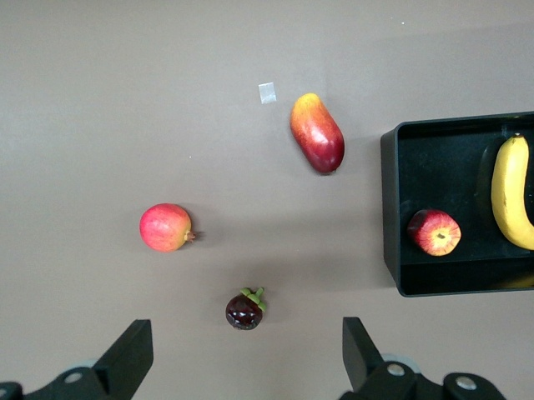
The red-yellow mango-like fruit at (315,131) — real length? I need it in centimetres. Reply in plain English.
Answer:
Judging from the image, the red-yellow mango-like fruit at (315,131) is about 11.6 centimetres long.
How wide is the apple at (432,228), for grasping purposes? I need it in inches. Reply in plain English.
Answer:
The true width of the apple at (432,228) is 2.9 inches.
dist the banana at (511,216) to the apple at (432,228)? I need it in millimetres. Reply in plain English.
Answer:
The apple at (432,228) lies at a distance from the banana at (511,216) of about 127 millimetres.
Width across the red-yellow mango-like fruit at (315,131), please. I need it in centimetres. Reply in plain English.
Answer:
From the image, the width of the red-yellow mango-like fruit at (315,131) is estimated at 6.2 centimetres.
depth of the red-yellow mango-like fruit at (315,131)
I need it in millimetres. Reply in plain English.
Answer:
The camera sees the red-yellow mango-like fruit at (315,131) at a depth of 464 millimetres.
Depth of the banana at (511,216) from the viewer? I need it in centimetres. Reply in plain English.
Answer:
The camera is separated from the banana at (511,216) by 48.2 centimetres.
